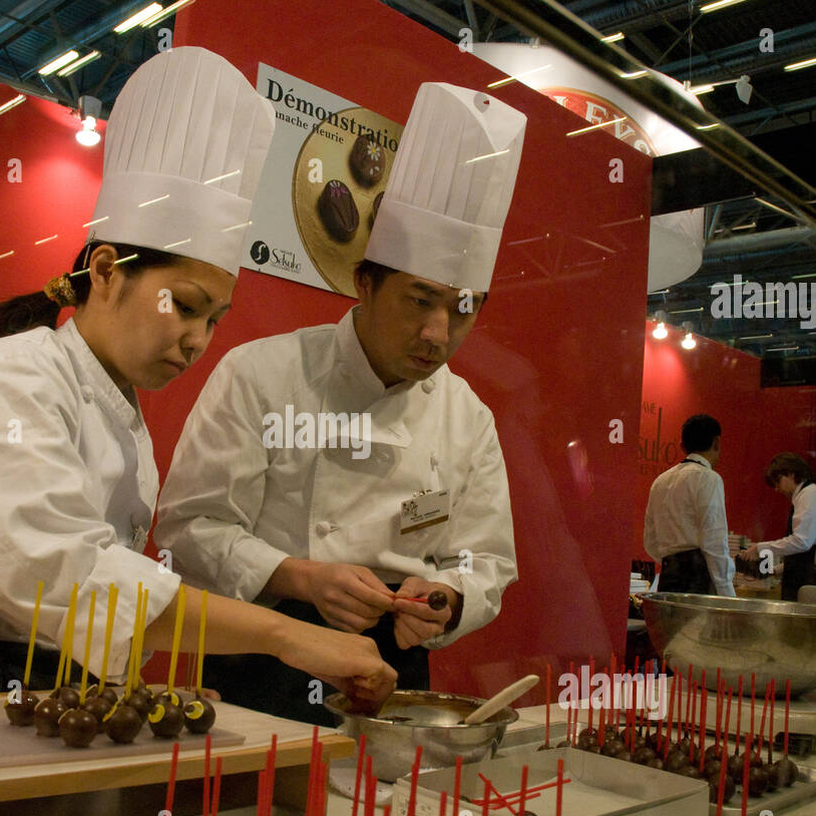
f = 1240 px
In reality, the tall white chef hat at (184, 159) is 0.6 ft wide.
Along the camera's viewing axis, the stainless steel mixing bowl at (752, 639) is 5.6 ft out.
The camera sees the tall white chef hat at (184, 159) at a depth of 5.0 ft.
